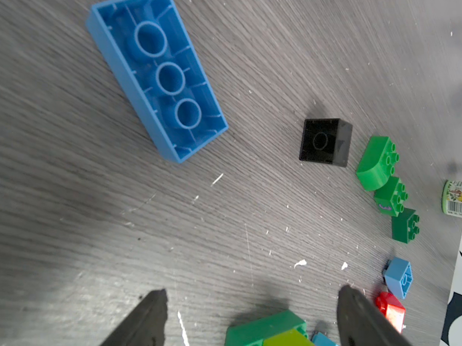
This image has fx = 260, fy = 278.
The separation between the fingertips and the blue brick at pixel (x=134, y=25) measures 0.114 metres.
